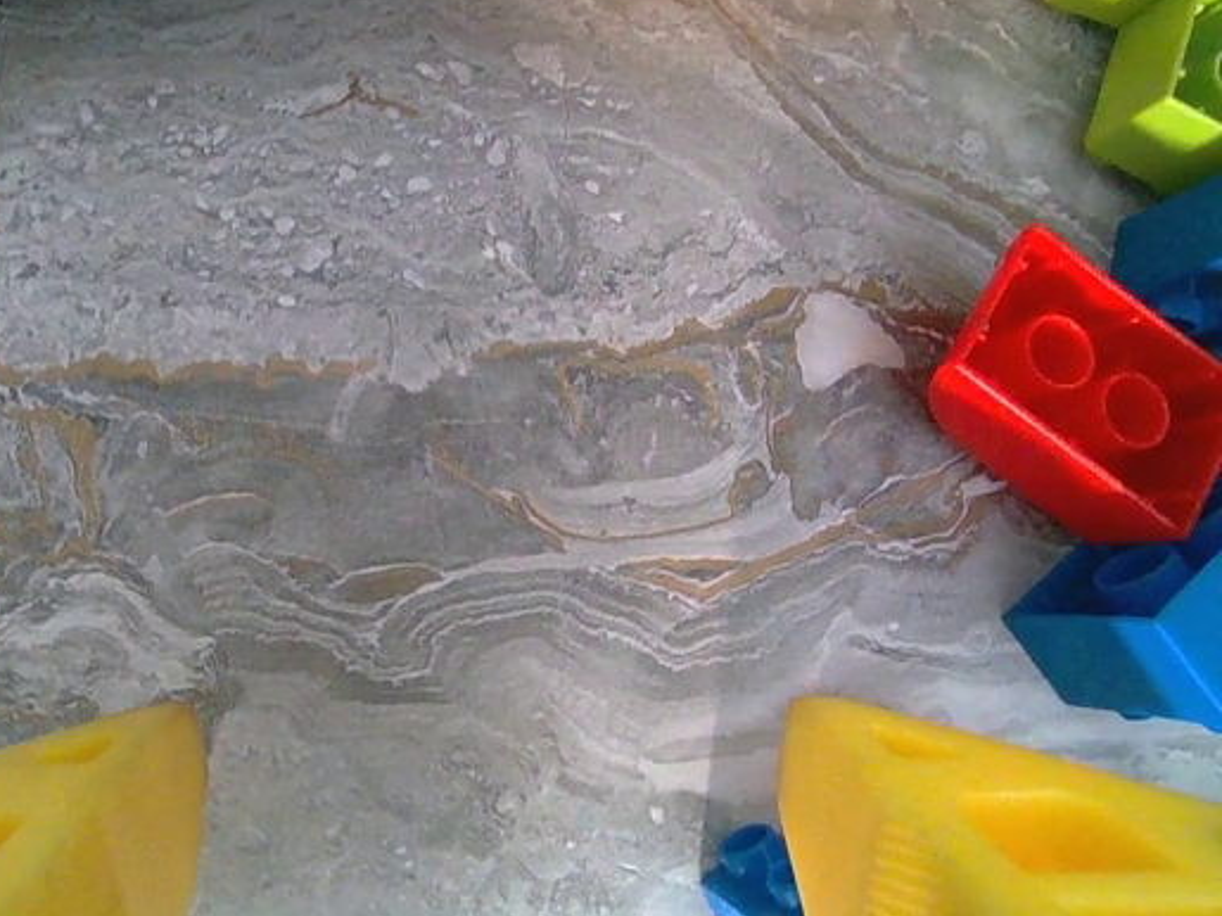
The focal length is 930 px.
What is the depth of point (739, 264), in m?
0.172
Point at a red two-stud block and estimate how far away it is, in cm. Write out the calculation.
Pixel: (1066, 385)
Opposite edges: (1020, 492), (1157, 316)
Size in the image = sqrt((1157 - 1020)**2 + (492 - 316)**2) = 223 px
Actual size ~ 3.7 cm
Distance from the camera = focal length * actual size / size in the image = 930 * 3.7 / 223 = 15.4 cm
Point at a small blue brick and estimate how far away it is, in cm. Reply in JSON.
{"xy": [750, 888], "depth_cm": 13.7}
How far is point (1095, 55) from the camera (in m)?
0.196
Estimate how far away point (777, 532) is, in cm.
16.2
